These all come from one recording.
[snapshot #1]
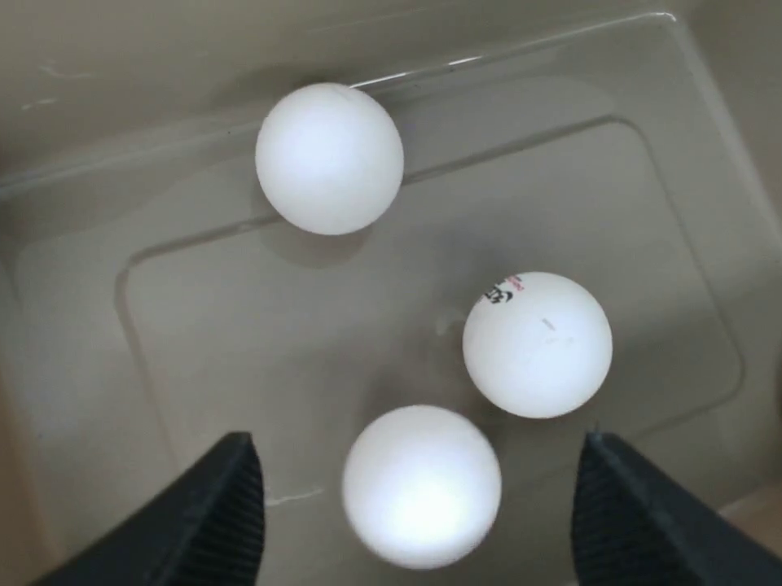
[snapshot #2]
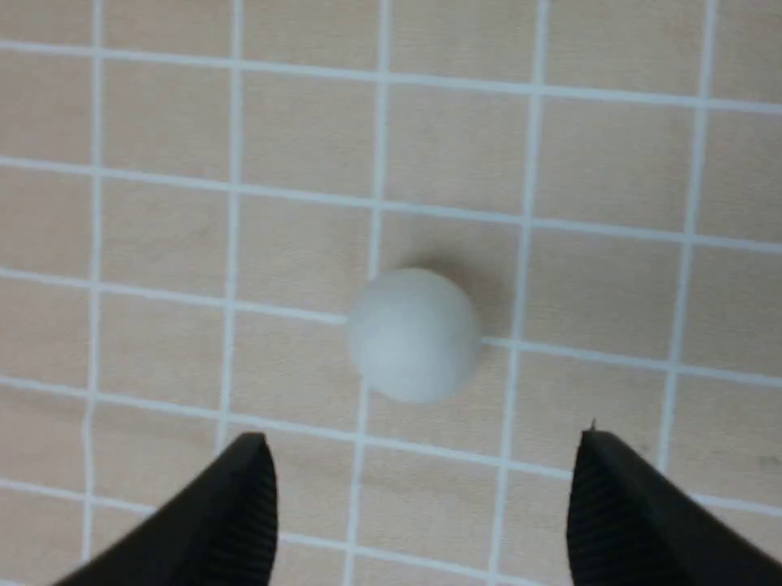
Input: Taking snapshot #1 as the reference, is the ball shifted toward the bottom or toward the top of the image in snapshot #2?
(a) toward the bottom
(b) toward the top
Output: (a) toward the bottom
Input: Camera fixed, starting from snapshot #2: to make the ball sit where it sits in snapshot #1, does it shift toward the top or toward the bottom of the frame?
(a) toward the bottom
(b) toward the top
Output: (b) toward the top
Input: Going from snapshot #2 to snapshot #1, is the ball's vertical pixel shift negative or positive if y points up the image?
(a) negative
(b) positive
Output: (b) positive
